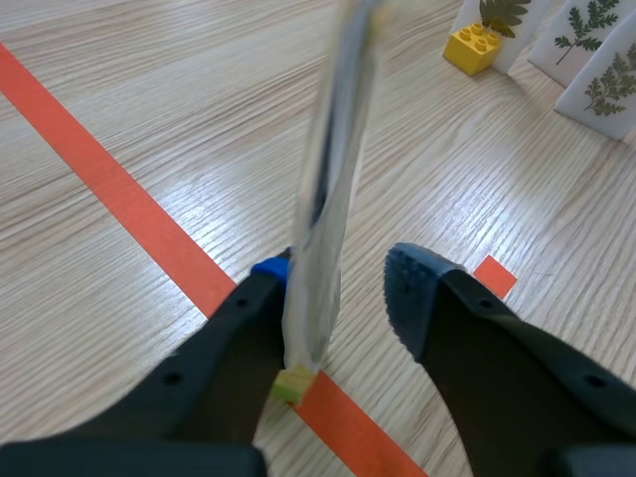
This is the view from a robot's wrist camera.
**Question:** Quick check: width of the yellow brick located at 473,47? Reply in plain English.
**Answer:** Maybe 40 mm.

**Question:** Find the depth of the yellow brick located at 473,47. Reply in plain English.
**Answer:** 309 mm or so.

